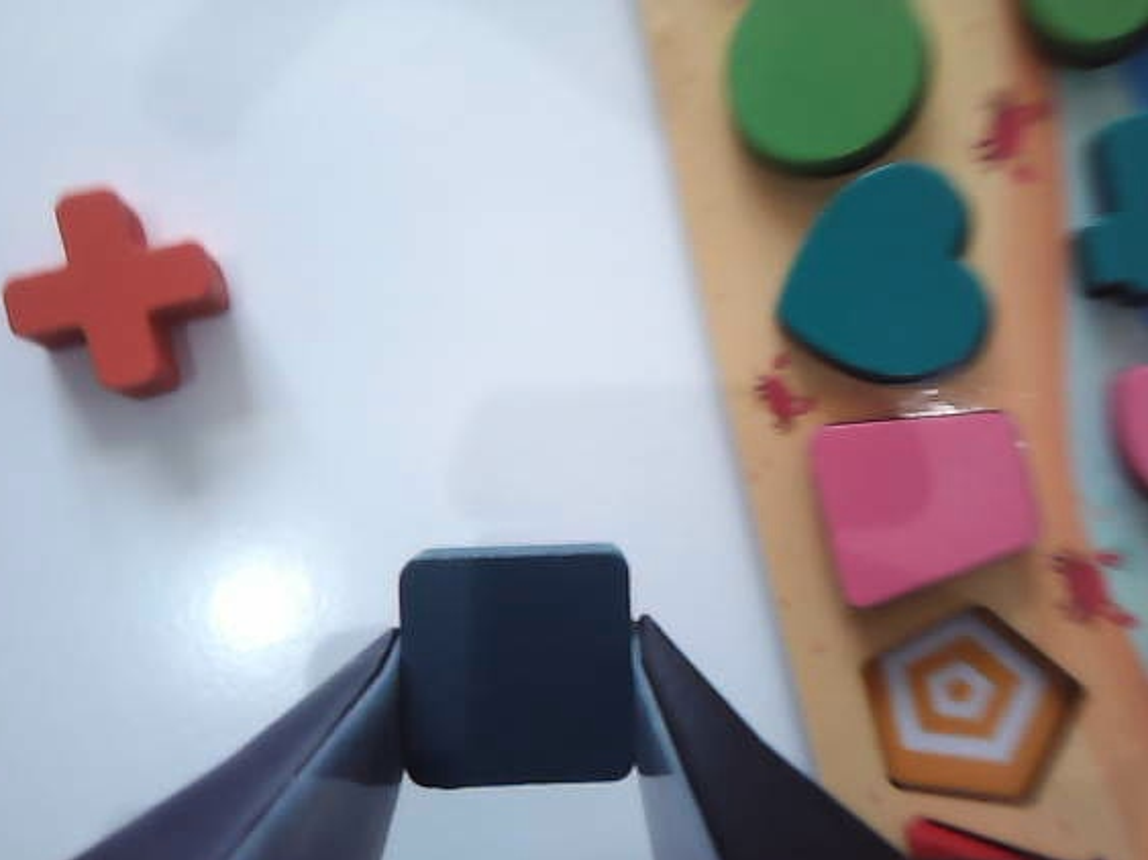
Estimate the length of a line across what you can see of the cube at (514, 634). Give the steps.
Real size ~ 3.0 cm
Endpoints: (512, 546), (520, 785)
Size in pixels = sqrt((520 - 512)**2 + (785 - 546)**2) = 239 px
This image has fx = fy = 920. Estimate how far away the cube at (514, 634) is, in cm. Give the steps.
Depth = focal length * real size / size in pixels = 920 * 3.0 / 239 = 11.5 cm
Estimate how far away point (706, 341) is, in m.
0.191
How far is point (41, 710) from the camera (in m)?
0.183
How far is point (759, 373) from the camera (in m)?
0.183
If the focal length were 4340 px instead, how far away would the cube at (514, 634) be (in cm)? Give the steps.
Depth = focal length * real size / size in pixels = 4340 * 3.0 / 239 = 54.5 cm
